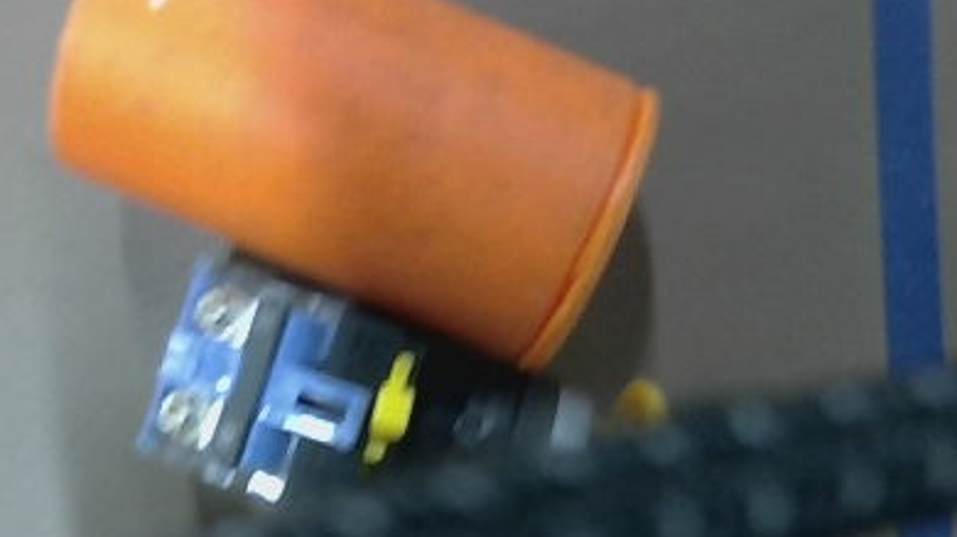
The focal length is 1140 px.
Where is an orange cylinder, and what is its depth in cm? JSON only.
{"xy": [388, 143], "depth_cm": 15.4}
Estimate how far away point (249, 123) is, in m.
0.155
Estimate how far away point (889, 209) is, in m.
0.199
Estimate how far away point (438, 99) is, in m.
0.155
